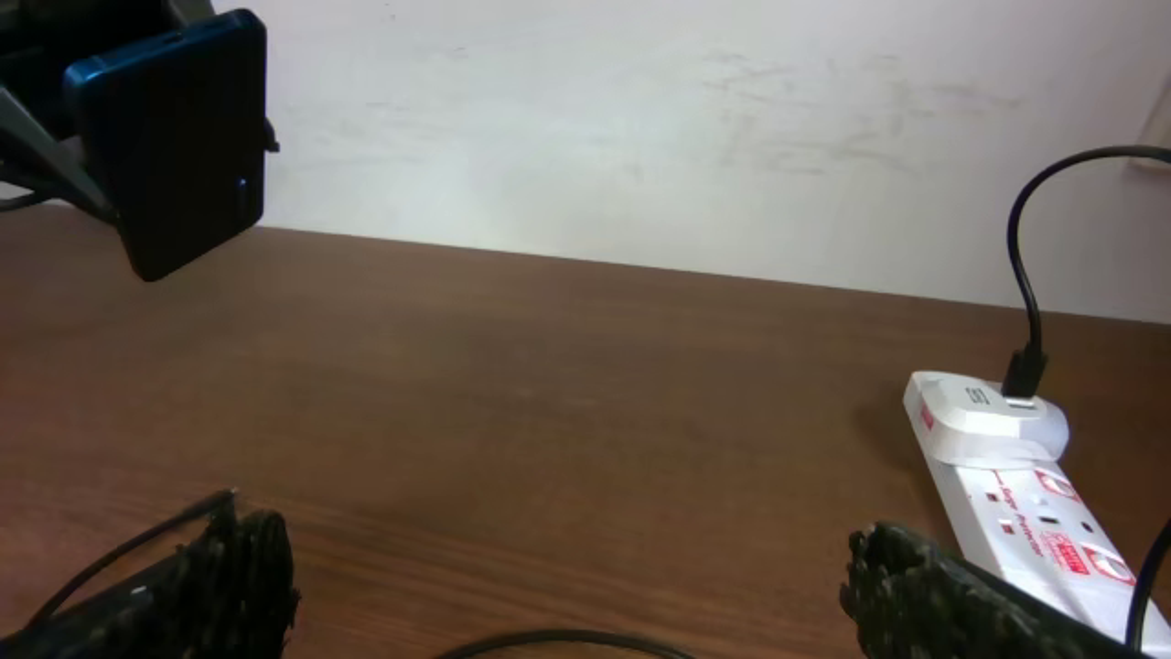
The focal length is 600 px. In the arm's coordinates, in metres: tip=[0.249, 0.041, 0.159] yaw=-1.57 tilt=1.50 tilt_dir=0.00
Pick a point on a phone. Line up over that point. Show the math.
Phone: pixel (165, 97)
Where the gripper would land: below the picture
Error right in the picture: about -0.162 m
Error up in the picture: about 0.171 m
Picture right, in the arm's axes = (cos(yaw), sin(yaw)) = (cos(-1.57), sin(-1.57)) = (0.001, -1.000)
Picture up, in the arm's axes = (-sin(yaw), cos(yaw)) = (1.000, 0.001)
Move = error right * picture right + error up * picture up = -0.162 * (0.001, -1.000) + 0.171 * (1.000, 0.001) = (0.171, 0.162) m
New position = tip + move = (0.249, 0.041) + (0.171, 0.162) = (0.420, 0.203) m
Length of the move = sqrt(0.171^2 + 0.162^2) = 0.236 m
Lined up before the move (within 0.02 m)? 0.236 >= 0.02, so no
